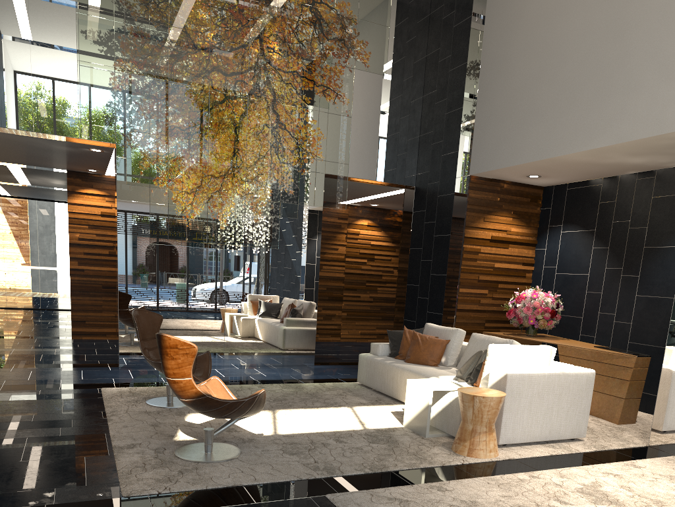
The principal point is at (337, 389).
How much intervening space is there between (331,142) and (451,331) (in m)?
2.88

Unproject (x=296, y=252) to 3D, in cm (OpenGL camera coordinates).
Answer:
(-60, 200, -826)

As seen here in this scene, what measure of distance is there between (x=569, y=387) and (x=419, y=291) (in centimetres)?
409

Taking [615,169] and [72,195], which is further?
[72,195]

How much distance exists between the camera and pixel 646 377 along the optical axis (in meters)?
6.74

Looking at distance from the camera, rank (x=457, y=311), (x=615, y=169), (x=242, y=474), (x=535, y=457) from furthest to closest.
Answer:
(x=457, y=311), (x=615, y=169), (x=535, y=457), (x=242, y=474)

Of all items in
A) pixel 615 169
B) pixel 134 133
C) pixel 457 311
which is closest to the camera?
pixel 134 133

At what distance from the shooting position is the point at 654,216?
658cm

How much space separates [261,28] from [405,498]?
5.84 m

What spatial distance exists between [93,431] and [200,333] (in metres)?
3.44

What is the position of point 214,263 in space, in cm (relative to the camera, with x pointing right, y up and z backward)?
(-169, 174, -781)

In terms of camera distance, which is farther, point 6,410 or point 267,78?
point 267,78

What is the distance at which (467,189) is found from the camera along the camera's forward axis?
766cm

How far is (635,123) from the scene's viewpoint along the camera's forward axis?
5.35m

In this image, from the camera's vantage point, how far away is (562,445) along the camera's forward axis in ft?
16.7

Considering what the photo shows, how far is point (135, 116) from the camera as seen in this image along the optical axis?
6.24 m

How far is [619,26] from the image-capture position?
5.47 meters

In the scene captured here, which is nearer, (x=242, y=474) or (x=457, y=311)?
(x=242, y=474)

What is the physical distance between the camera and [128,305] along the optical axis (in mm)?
7474

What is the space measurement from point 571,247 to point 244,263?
4.49 m

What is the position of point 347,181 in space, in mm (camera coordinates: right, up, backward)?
(124, 2713, -7388)

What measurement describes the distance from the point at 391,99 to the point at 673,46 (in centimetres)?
420

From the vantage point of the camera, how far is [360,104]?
8.19m
